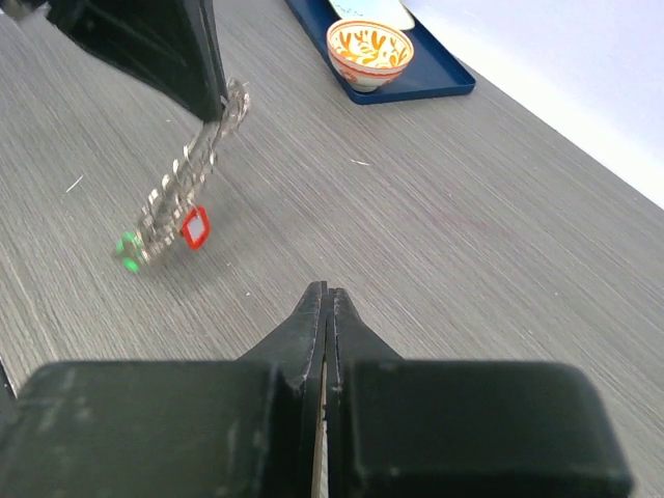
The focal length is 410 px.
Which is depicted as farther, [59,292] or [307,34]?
[307,34]

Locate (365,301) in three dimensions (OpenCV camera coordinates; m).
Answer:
(0.029, 0.047, 0.366)

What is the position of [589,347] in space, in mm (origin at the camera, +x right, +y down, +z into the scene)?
(245, 94, 385)

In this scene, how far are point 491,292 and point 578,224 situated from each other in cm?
17.9

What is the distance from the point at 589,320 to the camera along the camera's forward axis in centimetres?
40.4

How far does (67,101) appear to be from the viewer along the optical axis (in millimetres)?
438

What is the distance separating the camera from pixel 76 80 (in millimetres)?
461

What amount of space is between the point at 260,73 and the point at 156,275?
0.33 m

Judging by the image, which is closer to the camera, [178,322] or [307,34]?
[178,322]

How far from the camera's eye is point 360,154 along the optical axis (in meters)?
0.48

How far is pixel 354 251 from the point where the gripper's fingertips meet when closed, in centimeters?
24.8

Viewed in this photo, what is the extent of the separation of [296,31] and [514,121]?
35.3 centimetres

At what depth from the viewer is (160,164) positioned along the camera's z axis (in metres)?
0.41

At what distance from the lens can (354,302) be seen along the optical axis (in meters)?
0.36

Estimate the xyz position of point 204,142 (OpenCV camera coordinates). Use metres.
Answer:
(-0.077, -0.064, 0.243)

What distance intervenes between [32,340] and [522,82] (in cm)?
70.2

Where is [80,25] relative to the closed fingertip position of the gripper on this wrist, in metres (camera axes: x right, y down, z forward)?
(-0.112, -0.119, 0.033)

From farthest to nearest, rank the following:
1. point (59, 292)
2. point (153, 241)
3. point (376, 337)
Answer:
point (59, 292) → point (153, 241) → point (376, 337)

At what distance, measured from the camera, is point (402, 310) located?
14.48 inches

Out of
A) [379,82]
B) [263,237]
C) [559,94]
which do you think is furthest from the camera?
[559,94]

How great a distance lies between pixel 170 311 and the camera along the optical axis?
32.5 centimetres

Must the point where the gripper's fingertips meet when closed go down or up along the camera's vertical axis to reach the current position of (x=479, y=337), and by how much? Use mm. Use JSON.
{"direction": "down", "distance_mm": 63}

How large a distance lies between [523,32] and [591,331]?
458 mm

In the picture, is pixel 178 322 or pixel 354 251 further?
pixel 354 251

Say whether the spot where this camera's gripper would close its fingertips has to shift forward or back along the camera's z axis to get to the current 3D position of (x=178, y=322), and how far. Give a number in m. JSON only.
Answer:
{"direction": "forward", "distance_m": 0.172}

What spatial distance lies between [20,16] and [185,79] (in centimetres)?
6.9

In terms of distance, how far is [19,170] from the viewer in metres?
0.37
